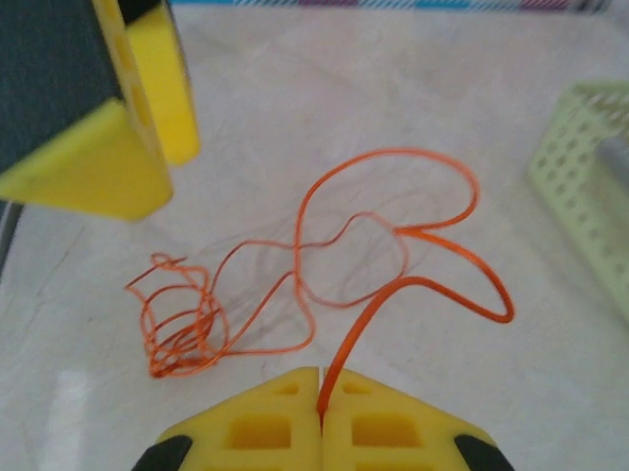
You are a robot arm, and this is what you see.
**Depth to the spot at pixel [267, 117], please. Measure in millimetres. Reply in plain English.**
In camera coordinates, the spot at pixel [267, 117] has a depth of 373 mm.

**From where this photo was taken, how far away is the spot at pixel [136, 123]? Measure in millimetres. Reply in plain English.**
Measured from the camera, the spot at pixel [136, 123] is 92 mm away.

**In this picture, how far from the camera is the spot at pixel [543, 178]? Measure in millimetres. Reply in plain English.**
The estimated depth of the spot at pixel [543, 178] from the camera is 333 mm.

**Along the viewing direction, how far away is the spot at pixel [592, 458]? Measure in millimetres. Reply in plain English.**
Relative to the camera, the spot at pixel [592, 458] sits at a depth of 219 mm.

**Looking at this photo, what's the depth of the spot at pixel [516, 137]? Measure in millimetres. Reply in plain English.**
The spot at pixel [516, 137] has a depth from the camera of 392 mm.

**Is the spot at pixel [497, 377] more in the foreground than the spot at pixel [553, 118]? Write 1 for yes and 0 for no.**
1

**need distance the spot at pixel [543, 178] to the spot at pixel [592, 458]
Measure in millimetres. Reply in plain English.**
Straight-line distance, the spot at pixel [543, 178] to the spot at pixel [592, 458]: 203 mm.

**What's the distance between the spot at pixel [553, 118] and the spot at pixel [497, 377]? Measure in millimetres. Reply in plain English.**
Between the spot at pixel [553, 118] and the spot at pixel [497, 377], the distance is 199 mm.

